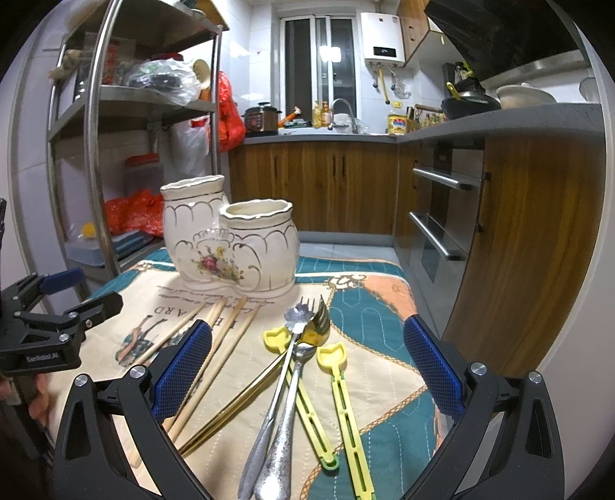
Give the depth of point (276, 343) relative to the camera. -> 197 millimetres
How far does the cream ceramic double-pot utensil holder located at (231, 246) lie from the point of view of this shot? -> 236 millimetres
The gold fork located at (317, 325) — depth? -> 200 millimetres
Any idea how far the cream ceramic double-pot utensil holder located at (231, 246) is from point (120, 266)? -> 418 millimetres
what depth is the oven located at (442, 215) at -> 727 millimetres
